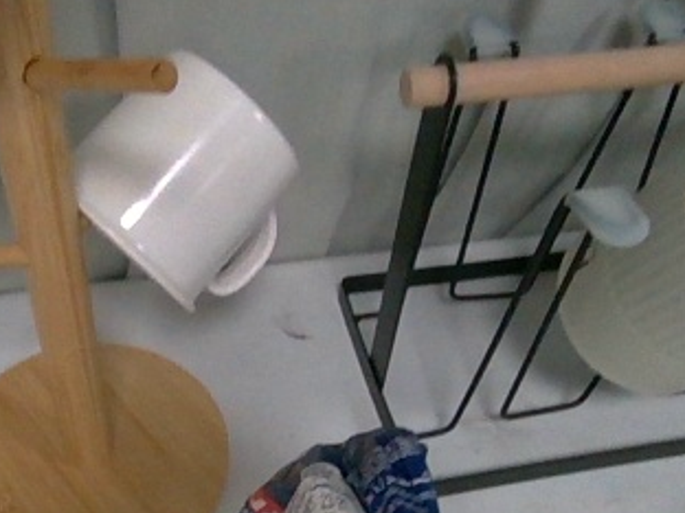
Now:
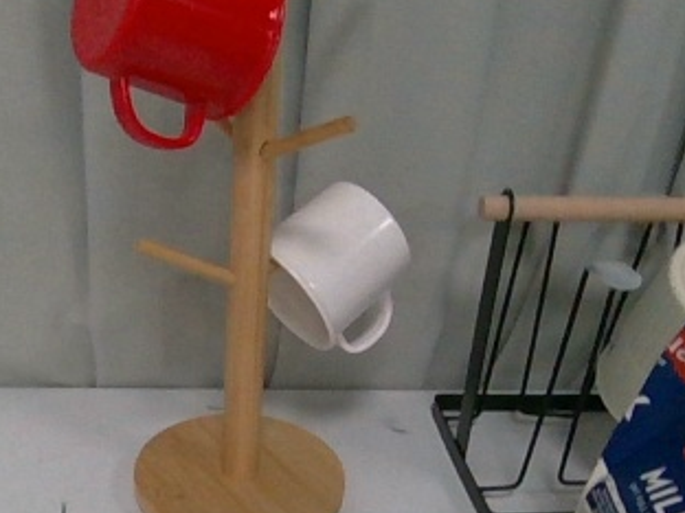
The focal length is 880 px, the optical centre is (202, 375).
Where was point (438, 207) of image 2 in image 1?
[338, 49]
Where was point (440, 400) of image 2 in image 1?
[349, 284]
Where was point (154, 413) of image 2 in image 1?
out of view
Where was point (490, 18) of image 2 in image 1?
out of view
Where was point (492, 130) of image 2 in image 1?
out of view
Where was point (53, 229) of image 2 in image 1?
out of view
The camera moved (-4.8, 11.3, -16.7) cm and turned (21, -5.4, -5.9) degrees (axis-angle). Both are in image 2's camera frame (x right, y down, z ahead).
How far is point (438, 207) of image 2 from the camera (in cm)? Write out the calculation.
In image 1: (338, 49)
Lens distortion: small
Without the rotation = (338, 49) rotated by (-21, 5.4, 5.9) degrees = (430, 401)
Parallax in y = 401 − 207 = 194 px
Pixels from centre = 401 − 375 = 26 px
Depth = (focal length × move down − pixels from centre × move ahead) / parallax = (880 × 11.3 − 26 × (-16.7)) / 194 = (9944 − (-434.2)) / 194 = 10378.2 / 194 = 53.5 cm
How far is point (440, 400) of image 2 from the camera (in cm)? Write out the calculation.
In image 1: (349, 284)
Lens distortion: small
Without the rotation = (349, 284) rotated by (-21, 5.4, 5.9) degrees = (435, 635)
Parallax in y = 635 − 400 = 235 px
Pixels from centre = 635 − 375 = 260 px
Depth = (focal length × move down − pixels from centre × move ahead) / parallax = (880 × 11.3 − 260 × (-16.7)) / 235 = (9944 − (-4342)) / 235 = 14286 / 235 = 60.8 cm
